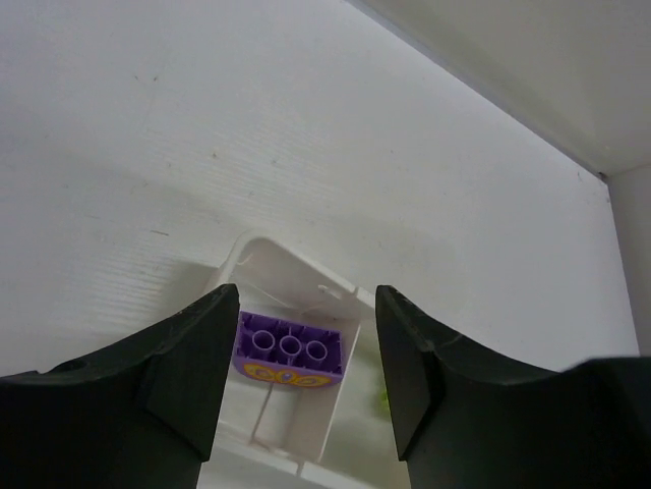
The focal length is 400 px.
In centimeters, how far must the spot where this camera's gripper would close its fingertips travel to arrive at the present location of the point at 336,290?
7.7

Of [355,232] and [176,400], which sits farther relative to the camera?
[355,232]

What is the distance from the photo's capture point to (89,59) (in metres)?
0.229

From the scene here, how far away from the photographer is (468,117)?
46.0 centimetres

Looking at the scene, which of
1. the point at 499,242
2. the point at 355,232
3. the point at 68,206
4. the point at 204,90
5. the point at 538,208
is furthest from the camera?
the point at 538,208

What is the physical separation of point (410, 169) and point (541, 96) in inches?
11.35

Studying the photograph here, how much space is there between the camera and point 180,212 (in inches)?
9.43

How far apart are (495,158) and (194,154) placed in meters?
0.365

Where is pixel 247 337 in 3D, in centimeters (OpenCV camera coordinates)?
(-4.5, 4.9, 22.1)

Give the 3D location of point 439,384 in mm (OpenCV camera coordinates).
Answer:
(21, 25, 73)

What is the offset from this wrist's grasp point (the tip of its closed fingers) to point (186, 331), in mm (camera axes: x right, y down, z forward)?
(-29, 4, -53)

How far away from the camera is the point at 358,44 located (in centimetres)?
37.5

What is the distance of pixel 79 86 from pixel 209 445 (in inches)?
8.41

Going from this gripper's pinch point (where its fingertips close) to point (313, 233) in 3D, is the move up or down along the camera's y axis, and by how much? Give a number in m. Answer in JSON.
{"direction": "up", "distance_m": 0.028}

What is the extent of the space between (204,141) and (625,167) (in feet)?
2.396

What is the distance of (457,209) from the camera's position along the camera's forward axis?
1.326ft

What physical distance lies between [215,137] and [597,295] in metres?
0.554

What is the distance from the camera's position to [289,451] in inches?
9.13

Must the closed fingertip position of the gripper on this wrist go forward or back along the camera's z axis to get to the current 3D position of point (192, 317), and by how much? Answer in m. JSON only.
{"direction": "back", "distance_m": 0.042}

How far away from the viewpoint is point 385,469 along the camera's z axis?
275 mm

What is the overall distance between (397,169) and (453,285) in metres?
0.120

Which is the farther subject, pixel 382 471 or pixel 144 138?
pixel 382 471

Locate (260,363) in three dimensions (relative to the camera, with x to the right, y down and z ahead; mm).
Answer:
(-37, 62, 217)

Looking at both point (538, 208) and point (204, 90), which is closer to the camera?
point (204, 90)

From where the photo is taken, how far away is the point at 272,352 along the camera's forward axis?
0.735 feet

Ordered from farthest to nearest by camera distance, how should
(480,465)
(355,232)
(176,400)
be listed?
(355,232) > (176,400) > (480,465)

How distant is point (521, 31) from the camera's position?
43.4 centimetres
